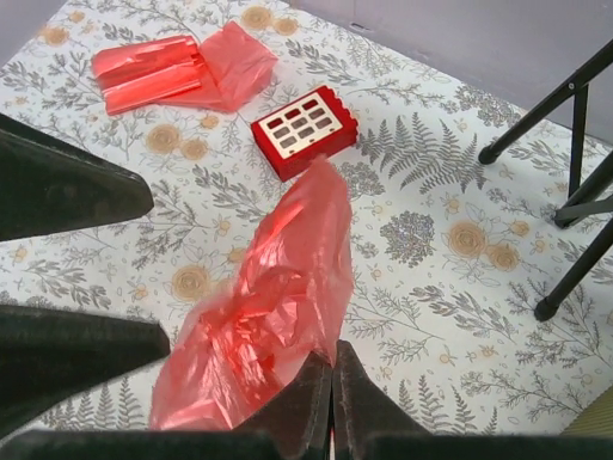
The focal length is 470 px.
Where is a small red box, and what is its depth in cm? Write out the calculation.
Position in the image: (311, 126)
Edges: (264, 154), (346, 109)
Size in pixels = √((346 − 264)² + (154 − 109)²) = 94 px
Actual size ≈ 10.1 cm
Distance from the camera = focal length × actual size ÷ size in pixels = 470 × 10.1 ÷ 94 = 50.5 cm
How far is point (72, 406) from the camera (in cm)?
44.9
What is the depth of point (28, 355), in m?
0.10
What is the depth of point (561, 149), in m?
0.52
